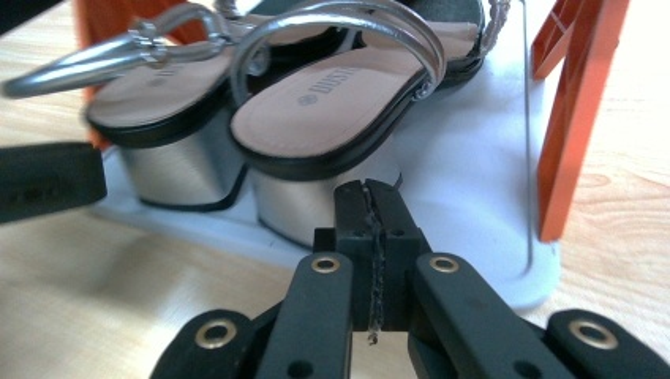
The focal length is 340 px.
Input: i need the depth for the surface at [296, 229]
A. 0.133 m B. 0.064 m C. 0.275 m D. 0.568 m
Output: A
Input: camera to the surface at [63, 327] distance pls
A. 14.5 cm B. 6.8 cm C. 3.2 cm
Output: A
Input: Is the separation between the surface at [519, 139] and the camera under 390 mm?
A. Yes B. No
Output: A
